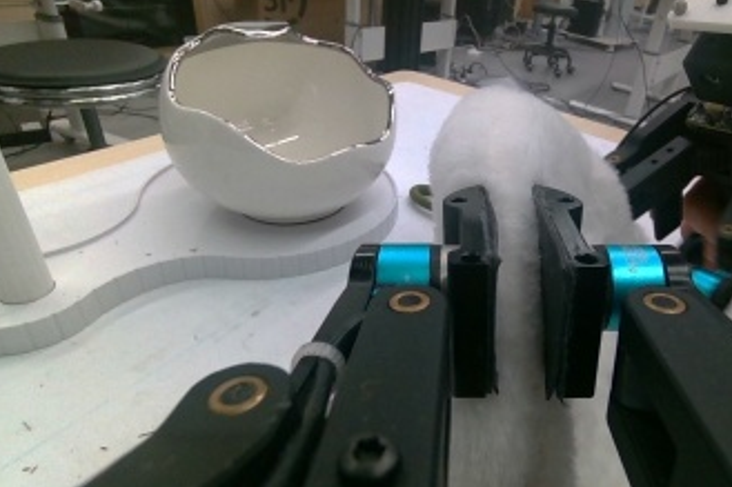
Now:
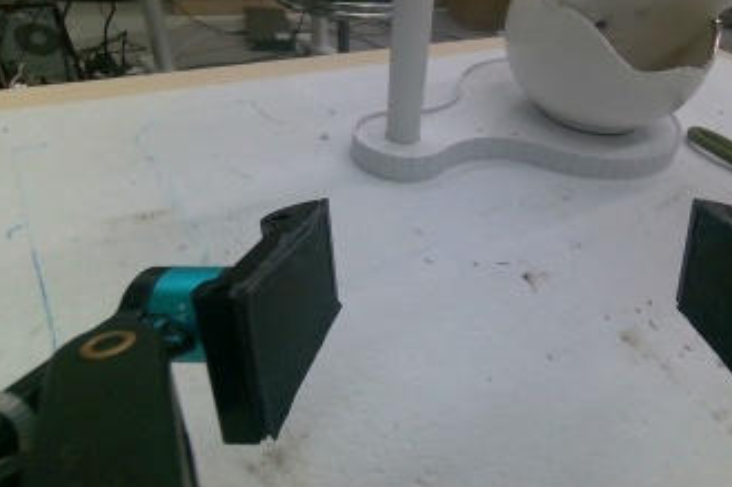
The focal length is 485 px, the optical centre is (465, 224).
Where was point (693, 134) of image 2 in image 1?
[413, 194]
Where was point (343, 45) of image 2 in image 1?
[94, 136]
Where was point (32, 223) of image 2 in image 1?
out of view
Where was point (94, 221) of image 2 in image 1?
out of view
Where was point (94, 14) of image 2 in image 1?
out of view
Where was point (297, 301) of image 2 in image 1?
on the gripper
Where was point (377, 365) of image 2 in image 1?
out of view
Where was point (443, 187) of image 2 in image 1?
[88, 344]
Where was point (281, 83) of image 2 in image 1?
out of view
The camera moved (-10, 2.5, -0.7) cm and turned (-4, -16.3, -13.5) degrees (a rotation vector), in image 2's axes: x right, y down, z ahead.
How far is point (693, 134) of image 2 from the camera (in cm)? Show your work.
In image 1: (413, 194)
Lens distortion: small
Without the rotation = (413, 194) rotated by (4, 16.3, 13.5) degrees = (564, 164)
Parallax in x = 564 - 693 = -129 px
Pixels from centre = 564 - 465 = 99 px
Depth = (focal length * move right - pixels from centre * move ahead) / parallax = (485 * (-10) - 99 * (-0.7)) / (-129) = (-4850 - (-69.3)) / (-129) = -4780.7 / (-129) = 37.1 cm
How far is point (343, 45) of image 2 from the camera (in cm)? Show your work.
In image 1: (94, 136)
Lens distortion: small
Without the rotation = (94, 136) rotated by (4, 16.3, 13.5) degrees = (301, 57)
Parallax in x = 301 - 343 = -42 px
Pixels from centre = 301 - 465 = -164 px
Depth = (focal length * move right - pixels from centre * move ahead) / parallax = (485 * (-10) - (-164) * (-0.7)) / (-42) = (-4850 - 114.8) / (-42) = -4964.8 / (-42) = 118.2 cm
